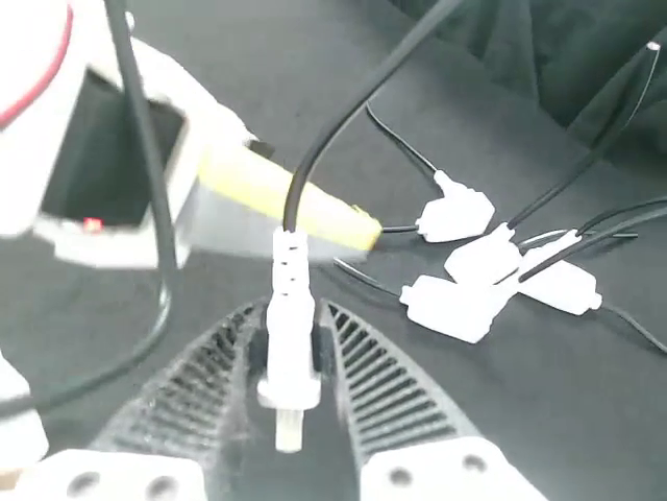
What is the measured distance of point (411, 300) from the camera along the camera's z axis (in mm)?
308

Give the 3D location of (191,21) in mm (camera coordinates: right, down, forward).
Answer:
(-139, -226, 486)

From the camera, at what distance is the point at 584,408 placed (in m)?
0.29

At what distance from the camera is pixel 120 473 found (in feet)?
0.24

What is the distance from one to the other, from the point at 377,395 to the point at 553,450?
0.24 m

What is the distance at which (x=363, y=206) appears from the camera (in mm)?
367

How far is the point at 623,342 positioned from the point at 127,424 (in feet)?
1.12

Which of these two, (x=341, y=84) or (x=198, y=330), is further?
(x=341, y=84)

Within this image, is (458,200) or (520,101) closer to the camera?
(458,200)

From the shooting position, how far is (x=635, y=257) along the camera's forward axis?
0.38 metres

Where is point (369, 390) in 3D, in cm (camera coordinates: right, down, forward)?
(0.8, 2.9, 9.5)

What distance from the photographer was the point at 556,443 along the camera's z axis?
27.8cm

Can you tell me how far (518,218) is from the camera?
0.30 meters

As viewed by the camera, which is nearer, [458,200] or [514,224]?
[514,224]

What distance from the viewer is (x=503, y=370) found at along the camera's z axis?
0.990 feet

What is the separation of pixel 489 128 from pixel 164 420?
429 millimetres

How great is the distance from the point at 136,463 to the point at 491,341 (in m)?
0.28

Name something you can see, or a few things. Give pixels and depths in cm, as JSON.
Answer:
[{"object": "held plug", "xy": [287, 346], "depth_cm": 11.8}]
